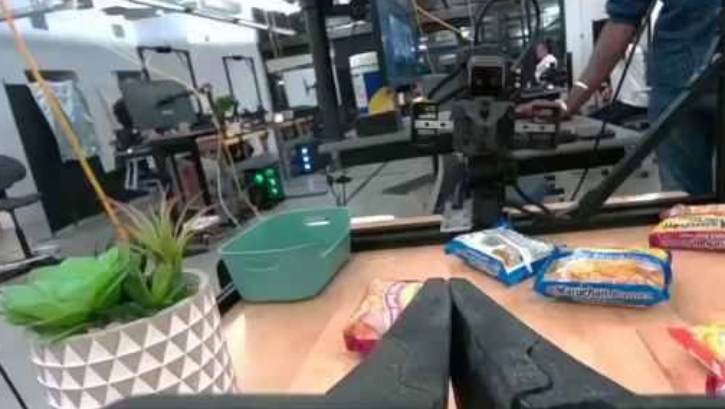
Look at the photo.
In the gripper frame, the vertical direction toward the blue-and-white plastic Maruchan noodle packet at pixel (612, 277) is down.
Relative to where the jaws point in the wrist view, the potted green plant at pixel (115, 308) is 4.5 inches down.
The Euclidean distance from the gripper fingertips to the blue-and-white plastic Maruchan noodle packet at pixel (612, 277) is 16.6 inches.
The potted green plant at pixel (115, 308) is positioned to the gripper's left.
